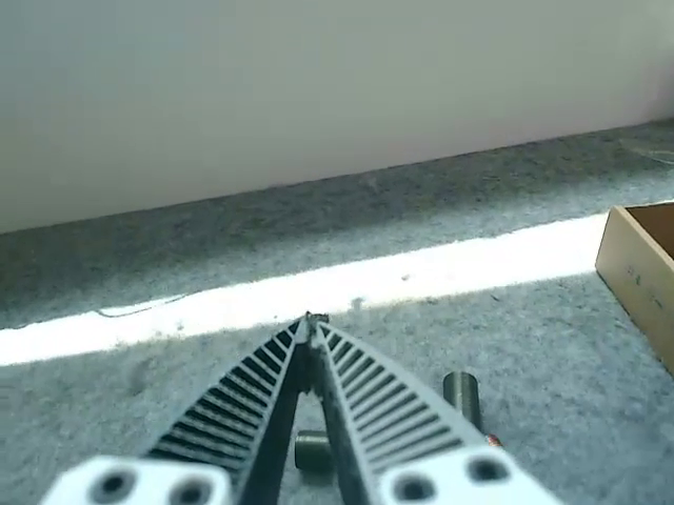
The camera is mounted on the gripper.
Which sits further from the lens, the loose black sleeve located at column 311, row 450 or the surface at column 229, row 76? the surface at column 229, row 76
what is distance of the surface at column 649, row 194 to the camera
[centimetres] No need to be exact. 40 centimetres
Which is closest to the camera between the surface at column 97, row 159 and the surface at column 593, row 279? the surface at column 593, row 279
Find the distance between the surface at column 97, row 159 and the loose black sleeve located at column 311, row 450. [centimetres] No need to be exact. 34 centimetres
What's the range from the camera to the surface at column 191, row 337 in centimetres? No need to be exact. 31 centimetres
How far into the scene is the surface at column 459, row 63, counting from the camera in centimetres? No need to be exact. 44 centimetres
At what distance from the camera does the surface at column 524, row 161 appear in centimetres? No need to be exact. 47 centimetres
